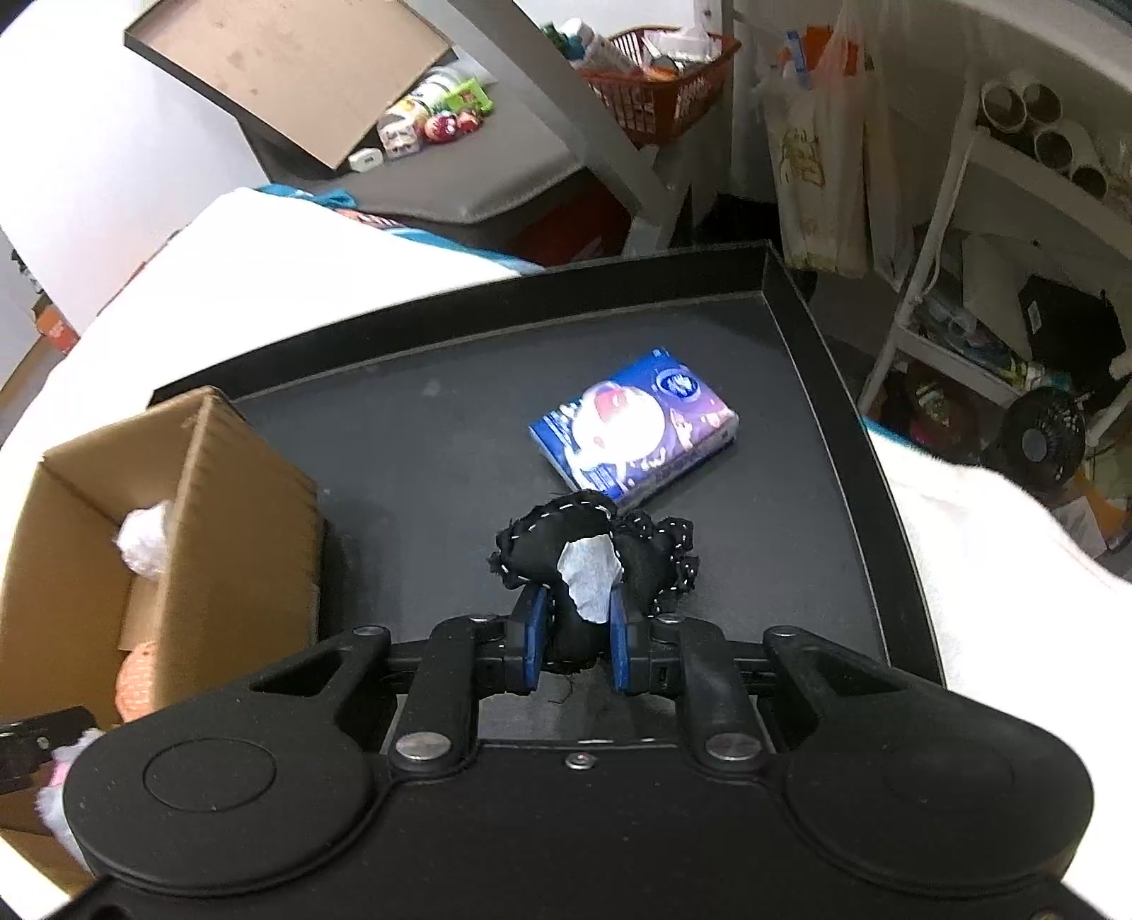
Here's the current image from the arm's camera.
The real width of the blue tissue pack is roughly 7.1 cm.
The distance separating the shallow black tray located at [407, 407] and the blue tissue pack located at [642, 426] is roughly 12.4 cm.
The cardboard box located at [308, 71] has a depth from the camera of 47.5 cm.
Seen from the camera, the shallow black tray lies at a depth of 25.8 cm.
